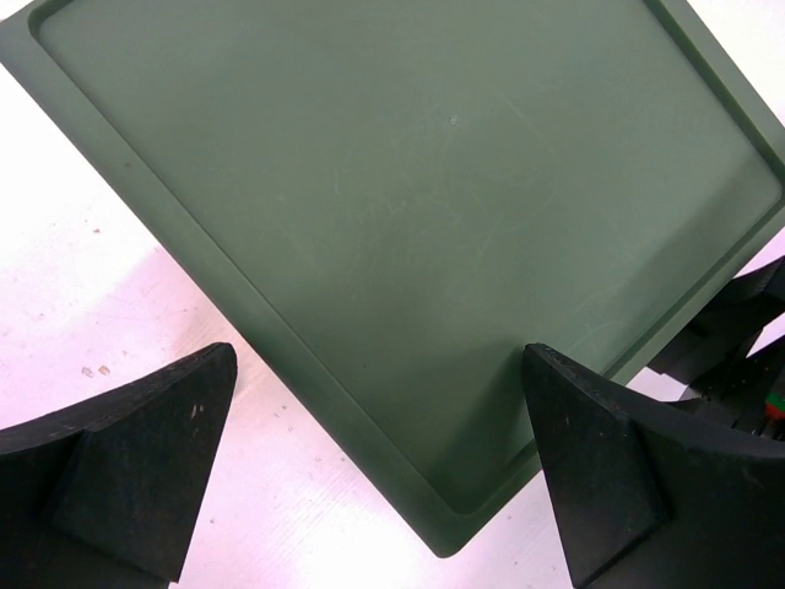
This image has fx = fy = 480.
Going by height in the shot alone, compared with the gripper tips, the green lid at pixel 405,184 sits higher.
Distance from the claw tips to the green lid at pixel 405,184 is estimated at 5 cm.
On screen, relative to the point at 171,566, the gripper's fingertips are higher.
